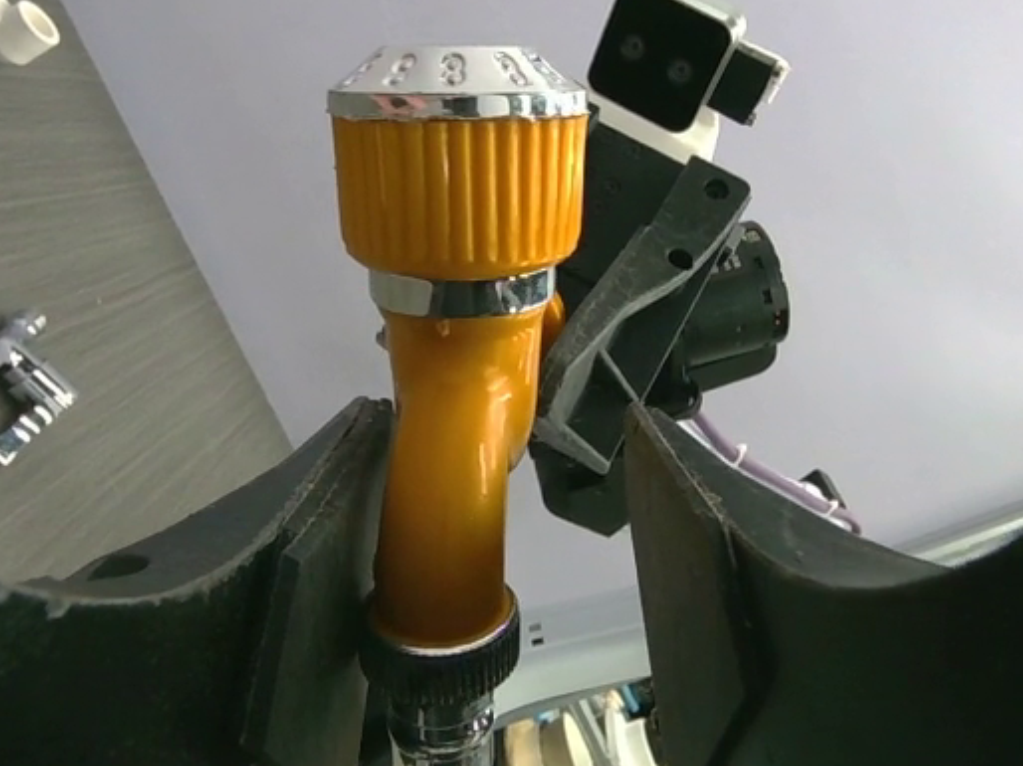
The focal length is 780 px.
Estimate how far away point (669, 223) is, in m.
0.230
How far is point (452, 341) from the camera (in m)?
0.115
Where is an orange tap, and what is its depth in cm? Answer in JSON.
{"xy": [460, 140], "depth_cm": 10.3}
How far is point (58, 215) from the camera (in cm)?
56.7
